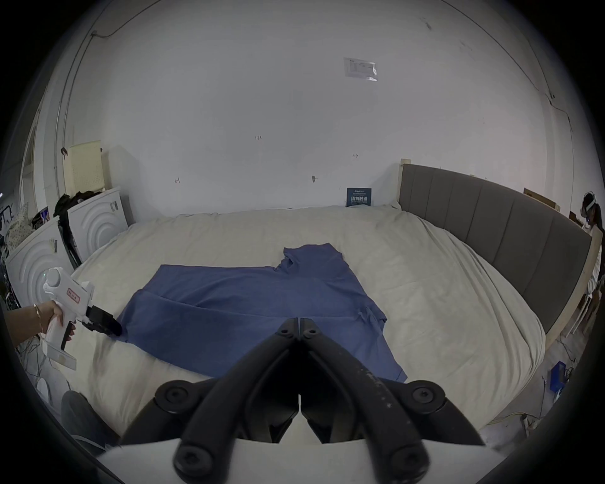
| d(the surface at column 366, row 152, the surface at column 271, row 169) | 62.5 centimeters. |
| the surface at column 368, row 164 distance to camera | 105.4 centimeters. |
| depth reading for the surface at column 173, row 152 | 94.2 centimeters. |
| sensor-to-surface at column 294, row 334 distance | 8.7 centimeters. |
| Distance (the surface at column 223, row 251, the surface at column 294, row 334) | 59.4 centimeters. |
